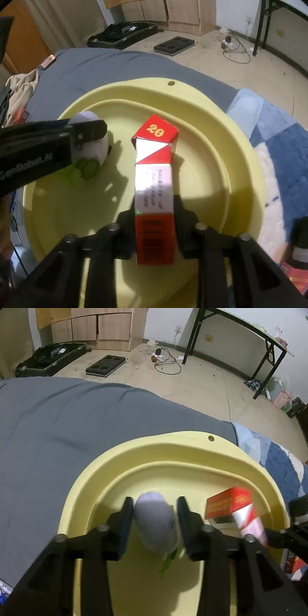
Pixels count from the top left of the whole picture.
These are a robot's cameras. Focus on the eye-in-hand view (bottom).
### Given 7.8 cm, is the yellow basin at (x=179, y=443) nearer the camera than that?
nope

